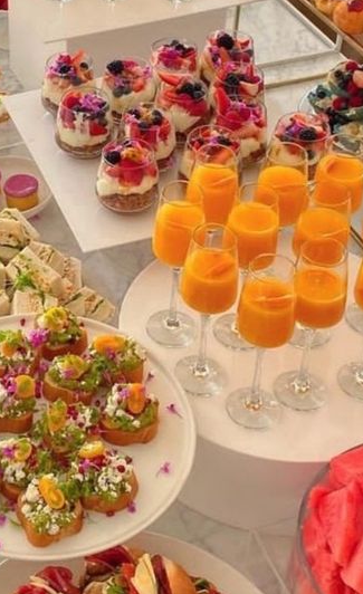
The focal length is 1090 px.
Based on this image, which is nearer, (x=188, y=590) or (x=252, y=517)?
(x=188, y=590)

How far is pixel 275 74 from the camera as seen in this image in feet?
6.59

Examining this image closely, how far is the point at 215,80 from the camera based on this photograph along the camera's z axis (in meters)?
1.76

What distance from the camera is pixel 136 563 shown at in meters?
1.28

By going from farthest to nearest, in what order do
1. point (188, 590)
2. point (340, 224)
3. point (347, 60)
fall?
point (347, 60) > point (340, 224) > point (188, 590)

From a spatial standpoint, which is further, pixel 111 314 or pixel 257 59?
pixel 257 59

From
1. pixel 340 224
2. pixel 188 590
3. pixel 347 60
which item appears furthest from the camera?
pixel 347 60

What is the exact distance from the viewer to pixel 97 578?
128 centimetres

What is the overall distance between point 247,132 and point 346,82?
0.22 meters

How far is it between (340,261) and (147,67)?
59 centimetres

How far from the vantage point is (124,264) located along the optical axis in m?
1.86

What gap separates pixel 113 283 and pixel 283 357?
1.31ft

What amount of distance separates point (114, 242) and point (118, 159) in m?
0.13

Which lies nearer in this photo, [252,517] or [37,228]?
[252,517]

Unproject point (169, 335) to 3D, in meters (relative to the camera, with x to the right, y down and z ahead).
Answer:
(-0.02, 0.05, 1.57)

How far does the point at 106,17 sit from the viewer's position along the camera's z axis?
1907 mm

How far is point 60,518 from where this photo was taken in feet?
4.19

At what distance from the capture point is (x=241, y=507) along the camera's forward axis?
4.79 ft

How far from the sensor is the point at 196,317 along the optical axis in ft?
5.26

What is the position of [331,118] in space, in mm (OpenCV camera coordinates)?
(254, -301, 1826)

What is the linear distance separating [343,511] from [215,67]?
84 cm

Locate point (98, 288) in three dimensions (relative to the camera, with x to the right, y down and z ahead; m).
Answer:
(-0.14, -0.01, 1.81)

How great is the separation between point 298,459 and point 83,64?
0.80m
